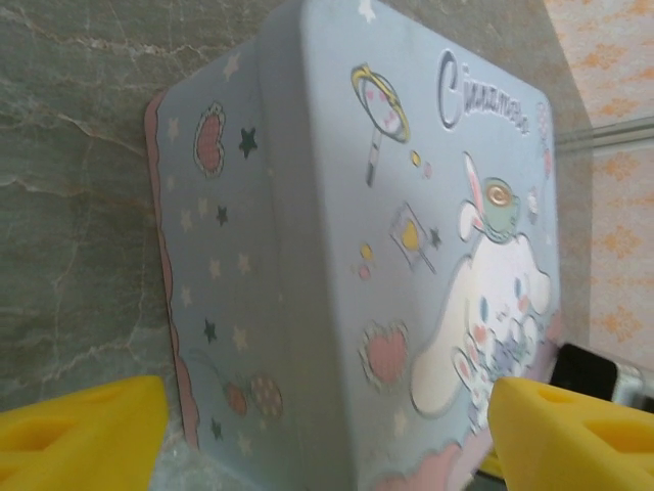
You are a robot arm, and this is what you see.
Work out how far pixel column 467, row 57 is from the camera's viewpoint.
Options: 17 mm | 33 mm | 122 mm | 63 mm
122 mm
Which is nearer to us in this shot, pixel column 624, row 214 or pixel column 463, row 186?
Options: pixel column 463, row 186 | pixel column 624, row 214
pixel column 463, row 186
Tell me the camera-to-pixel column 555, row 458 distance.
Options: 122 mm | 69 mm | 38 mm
69 mm
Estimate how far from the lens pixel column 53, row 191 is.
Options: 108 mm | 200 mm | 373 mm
108 mm
